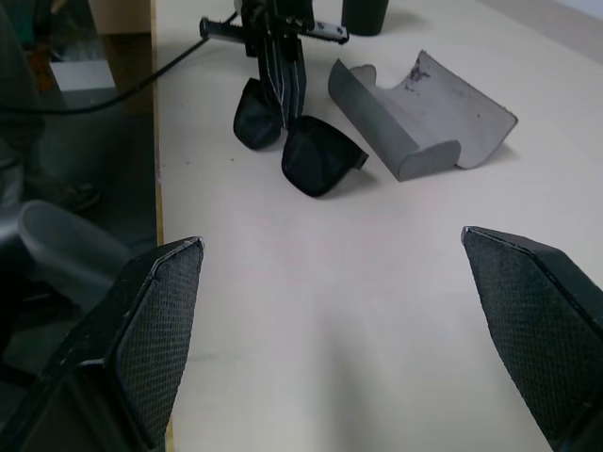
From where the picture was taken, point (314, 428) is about 16.7 cm away.
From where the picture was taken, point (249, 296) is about 21.5 cm away.
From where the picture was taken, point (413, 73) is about 38.0 cm away.
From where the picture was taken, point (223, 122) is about 33.9 cm away.
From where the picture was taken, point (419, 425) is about 16.9 cm away.
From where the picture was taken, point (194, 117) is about 34.3 cm away.
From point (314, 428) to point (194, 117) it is 28.1 cm.
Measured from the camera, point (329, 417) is 17.1 cm away.
